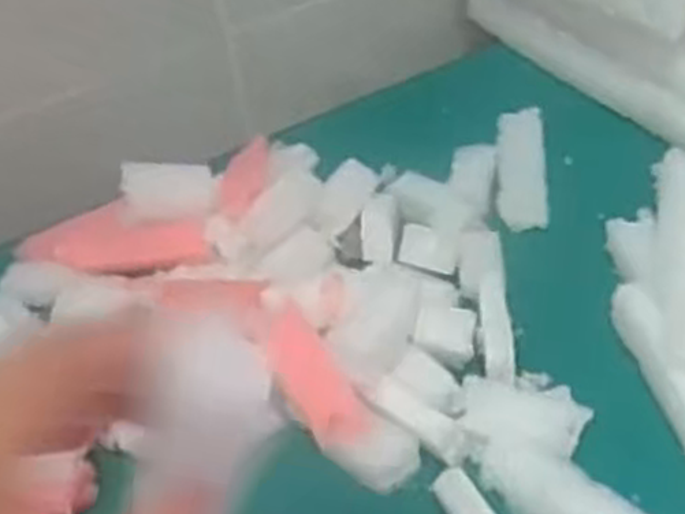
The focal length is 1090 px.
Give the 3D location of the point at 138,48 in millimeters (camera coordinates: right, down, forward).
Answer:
(-127, -134, 730)

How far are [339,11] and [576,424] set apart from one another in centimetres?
38.8

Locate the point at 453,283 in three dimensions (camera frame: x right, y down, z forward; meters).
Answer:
(0.061, 0.014, 0.590)

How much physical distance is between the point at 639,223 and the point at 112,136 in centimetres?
35.3

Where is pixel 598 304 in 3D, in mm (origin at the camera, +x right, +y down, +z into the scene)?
(140, 26, 583)

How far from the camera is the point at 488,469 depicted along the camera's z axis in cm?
49.9

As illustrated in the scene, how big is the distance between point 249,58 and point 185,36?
47 mm

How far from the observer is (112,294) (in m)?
0.607

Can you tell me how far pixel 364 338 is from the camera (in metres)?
0.521

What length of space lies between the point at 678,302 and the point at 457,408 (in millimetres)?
124

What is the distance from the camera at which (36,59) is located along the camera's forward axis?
718 millimetres

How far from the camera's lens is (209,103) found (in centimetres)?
75.6

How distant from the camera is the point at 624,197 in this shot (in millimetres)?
649

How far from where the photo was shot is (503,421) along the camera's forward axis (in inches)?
20.10

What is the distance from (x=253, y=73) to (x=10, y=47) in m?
0.151

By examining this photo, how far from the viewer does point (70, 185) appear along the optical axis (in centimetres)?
74.8

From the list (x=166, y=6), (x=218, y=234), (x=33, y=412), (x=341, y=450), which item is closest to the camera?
(x=33, y=412)

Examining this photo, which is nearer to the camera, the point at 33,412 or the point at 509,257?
the point at 33,412

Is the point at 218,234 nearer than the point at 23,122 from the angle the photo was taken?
Yes

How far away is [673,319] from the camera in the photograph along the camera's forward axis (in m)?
0.522

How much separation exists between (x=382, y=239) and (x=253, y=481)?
0.158 m

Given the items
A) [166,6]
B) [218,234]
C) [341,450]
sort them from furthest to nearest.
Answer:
1. [166,6]
2. [218,234]
3. [341,450]
